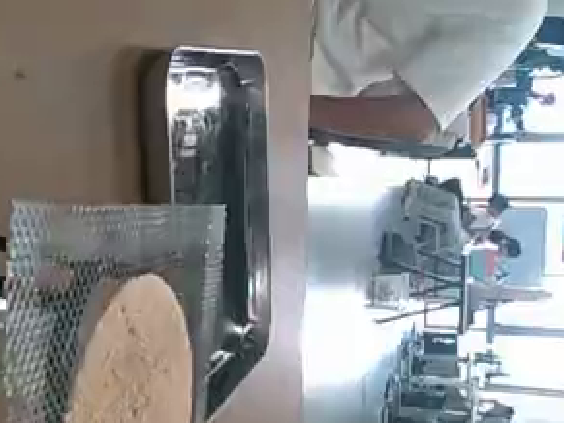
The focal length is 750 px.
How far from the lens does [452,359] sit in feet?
20.84

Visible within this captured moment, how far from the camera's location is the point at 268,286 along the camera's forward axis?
0.67m

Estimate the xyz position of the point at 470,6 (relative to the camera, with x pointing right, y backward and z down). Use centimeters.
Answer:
(33.9, -140.9, -37.0)

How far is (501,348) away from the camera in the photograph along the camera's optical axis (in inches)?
251.39

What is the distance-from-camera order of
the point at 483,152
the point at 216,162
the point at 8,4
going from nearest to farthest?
the point at 8,4, the point at 216,162, the point at 483,152

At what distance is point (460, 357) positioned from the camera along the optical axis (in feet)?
20.86

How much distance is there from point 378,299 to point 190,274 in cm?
589.2

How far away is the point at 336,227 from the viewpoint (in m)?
4.78

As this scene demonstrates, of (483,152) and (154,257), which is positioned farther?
(483,152)

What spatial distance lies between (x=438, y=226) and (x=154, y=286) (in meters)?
6.15

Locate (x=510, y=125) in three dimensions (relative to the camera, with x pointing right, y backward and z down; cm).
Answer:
(185.9, -630.9, -69.7)

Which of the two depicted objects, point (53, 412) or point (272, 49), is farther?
point (272, 49)

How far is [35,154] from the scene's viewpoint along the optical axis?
36.3cm

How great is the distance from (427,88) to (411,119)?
7.1 centimetres

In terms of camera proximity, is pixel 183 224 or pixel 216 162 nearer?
pixel 183 224

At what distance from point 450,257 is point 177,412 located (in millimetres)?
6130

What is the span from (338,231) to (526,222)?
221.4 cm

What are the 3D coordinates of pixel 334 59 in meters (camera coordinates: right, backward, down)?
(0.100, -1.492, -0.295)

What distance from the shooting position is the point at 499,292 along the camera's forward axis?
634.7 cm

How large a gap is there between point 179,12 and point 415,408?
6.23 metres

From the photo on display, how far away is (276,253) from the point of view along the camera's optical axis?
0.77m

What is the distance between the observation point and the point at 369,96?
1.52 metres

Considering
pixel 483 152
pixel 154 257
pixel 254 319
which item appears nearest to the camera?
pixel 154 257
